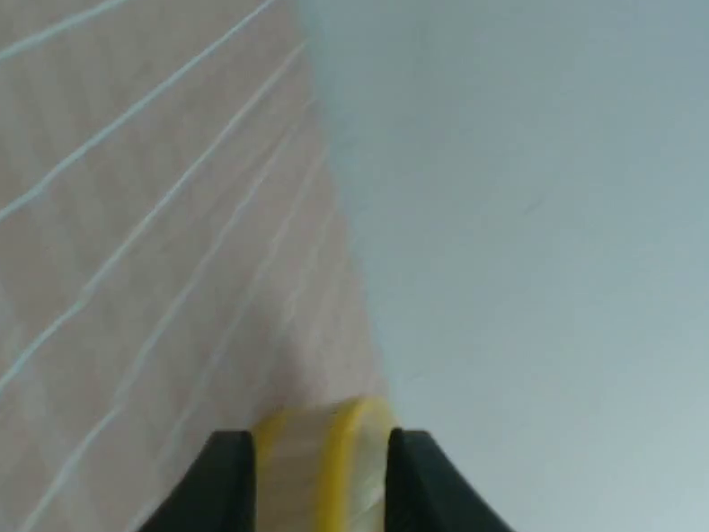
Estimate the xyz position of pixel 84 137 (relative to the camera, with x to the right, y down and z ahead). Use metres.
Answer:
(-0.116, -0.056, 0.344)

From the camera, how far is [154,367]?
1.243 feet

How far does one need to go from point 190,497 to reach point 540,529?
2.289 ft

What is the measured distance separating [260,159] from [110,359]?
0.246 m

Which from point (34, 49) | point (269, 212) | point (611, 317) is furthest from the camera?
point (611, 317)

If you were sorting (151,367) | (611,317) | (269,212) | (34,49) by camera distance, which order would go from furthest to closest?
(611,317), (269,212), (151,367), (34,49)

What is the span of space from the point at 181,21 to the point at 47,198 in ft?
0.612

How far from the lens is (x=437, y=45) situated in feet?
1.985

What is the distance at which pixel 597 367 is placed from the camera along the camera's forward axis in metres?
0.678

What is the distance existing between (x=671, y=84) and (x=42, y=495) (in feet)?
1.647

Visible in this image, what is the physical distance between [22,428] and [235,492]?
0.213 metres

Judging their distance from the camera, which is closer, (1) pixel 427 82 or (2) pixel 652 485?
(1) pixel 427 82

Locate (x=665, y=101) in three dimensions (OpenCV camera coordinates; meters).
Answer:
(0.220, -0.116, 0.599)

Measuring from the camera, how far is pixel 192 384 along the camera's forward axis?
1.365 feet

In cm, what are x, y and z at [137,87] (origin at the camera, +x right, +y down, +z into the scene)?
(-10.8, -8.9, 39.9)

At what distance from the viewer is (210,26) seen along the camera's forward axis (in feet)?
1.633

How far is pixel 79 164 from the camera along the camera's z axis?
33.8 cm

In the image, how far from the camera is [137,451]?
354 mm

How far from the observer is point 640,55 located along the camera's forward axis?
1.935 ft

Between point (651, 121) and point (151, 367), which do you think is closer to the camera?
point (151, 367)

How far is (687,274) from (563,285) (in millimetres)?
90

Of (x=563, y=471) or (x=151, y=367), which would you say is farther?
(x=563, y=471)

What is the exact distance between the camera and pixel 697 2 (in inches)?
22.55
